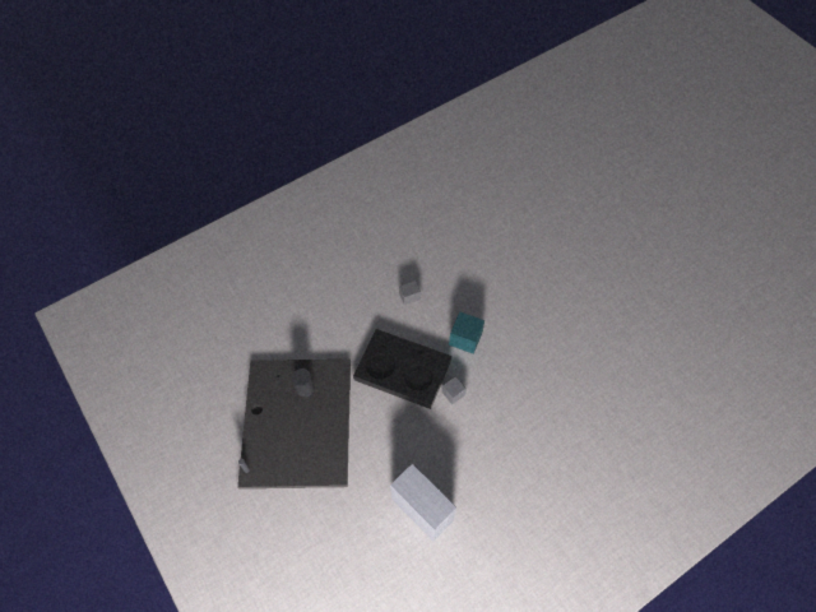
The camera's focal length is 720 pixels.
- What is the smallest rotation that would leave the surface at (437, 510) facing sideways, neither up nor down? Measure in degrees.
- 90°.
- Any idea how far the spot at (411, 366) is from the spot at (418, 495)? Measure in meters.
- 0.239 meters.
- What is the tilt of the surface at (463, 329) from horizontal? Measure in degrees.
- 1°.
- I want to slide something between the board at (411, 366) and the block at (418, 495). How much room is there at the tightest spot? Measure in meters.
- 0.119 meters.
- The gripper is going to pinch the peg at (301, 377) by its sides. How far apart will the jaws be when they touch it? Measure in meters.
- 0.030 meters.
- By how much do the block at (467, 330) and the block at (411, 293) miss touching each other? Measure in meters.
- 0.080 meters.
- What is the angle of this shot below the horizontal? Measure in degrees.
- 61°.
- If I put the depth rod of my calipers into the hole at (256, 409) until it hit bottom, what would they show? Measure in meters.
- 0.009 meters.
